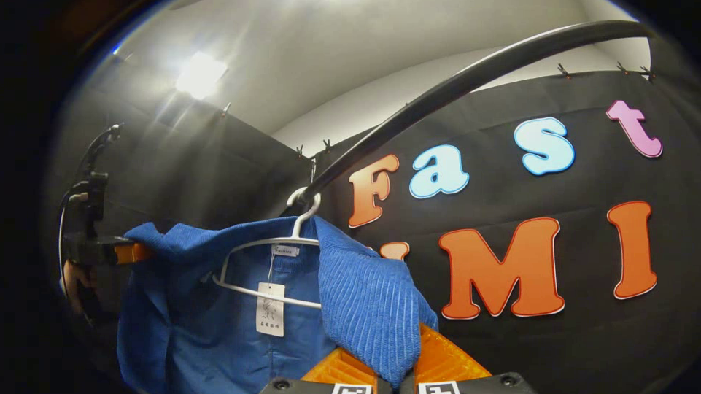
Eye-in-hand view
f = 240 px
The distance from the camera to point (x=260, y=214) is 112.3 cm.
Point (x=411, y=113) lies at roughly 17.5 cm from the camera.
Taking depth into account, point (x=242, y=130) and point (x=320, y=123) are 112.7 cm apart.
